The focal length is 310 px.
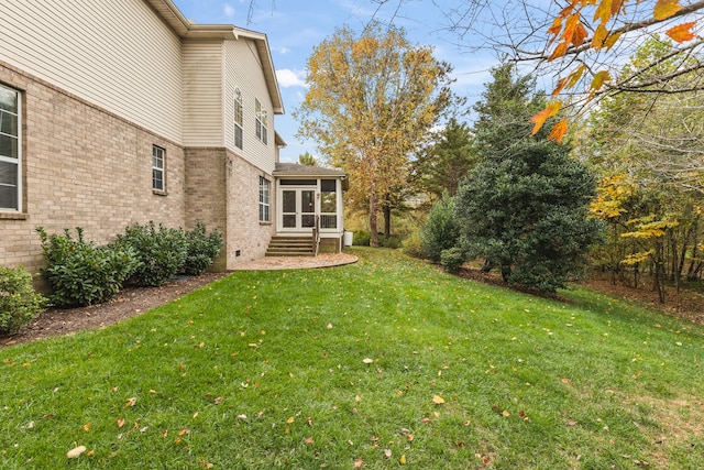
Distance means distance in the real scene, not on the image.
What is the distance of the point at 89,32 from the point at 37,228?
4142 mm

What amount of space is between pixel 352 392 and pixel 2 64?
6852 millimetres

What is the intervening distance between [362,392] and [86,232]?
6.50m

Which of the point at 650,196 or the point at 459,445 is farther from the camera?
the point at 650,196

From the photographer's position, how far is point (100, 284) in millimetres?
5590

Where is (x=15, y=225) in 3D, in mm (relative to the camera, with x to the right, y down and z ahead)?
(-5329, -157, 4957)

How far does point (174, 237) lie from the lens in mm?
7984

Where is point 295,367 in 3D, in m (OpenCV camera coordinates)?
(-0.66, 1.54, 3.66)

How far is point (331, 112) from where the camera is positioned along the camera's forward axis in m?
19.3

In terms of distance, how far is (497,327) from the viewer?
17.9ft

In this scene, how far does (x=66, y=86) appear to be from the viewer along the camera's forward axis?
5.82 meters

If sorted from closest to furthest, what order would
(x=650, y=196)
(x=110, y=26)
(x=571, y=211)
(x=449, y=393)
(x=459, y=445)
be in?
(x=459, y=445)
(x=449, y=393)
(x=110, y=26)
(x=571, y=211)
(x=650, y=196)

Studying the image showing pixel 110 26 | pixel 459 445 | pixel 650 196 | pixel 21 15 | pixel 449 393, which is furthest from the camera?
pixel 650 196

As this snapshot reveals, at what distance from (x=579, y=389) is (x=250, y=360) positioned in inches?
152

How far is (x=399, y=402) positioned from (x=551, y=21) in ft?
12.3

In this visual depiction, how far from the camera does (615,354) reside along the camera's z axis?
4652 mm

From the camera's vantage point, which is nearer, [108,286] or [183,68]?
[108,286]

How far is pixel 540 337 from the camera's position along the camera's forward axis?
5.12 metres

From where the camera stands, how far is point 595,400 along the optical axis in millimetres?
3420

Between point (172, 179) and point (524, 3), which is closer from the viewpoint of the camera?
point (524, 3)

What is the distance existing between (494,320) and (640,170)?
6.71 meters

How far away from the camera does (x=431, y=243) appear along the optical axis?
14.1 metres

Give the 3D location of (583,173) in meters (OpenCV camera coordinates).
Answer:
(6.63, -1.76, 8.95)
